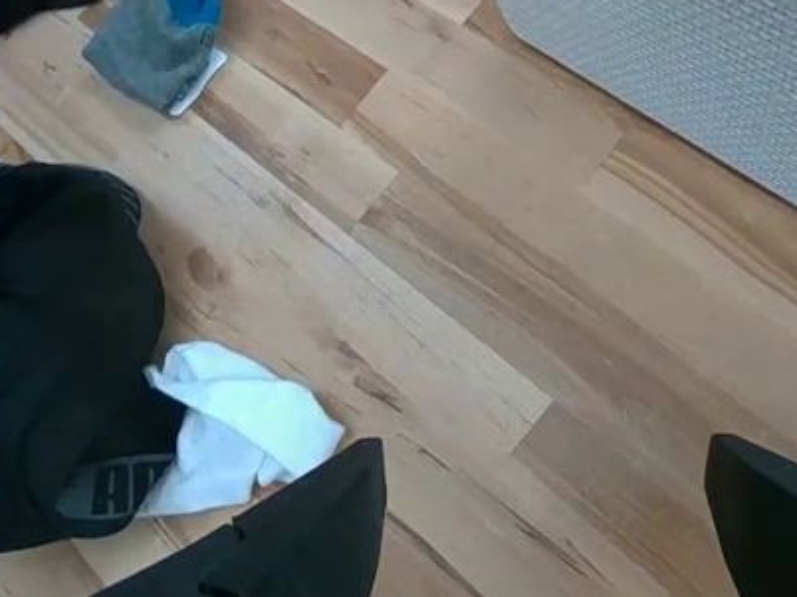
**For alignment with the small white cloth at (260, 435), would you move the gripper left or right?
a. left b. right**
a. left

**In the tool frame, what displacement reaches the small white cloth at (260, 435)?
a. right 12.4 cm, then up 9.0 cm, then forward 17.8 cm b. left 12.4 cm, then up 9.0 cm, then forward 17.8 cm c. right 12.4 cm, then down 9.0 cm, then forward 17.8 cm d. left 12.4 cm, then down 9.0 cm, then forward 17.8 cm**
d. left 12.4 cm, then down 9.0 cm, then forward 17.8 cm

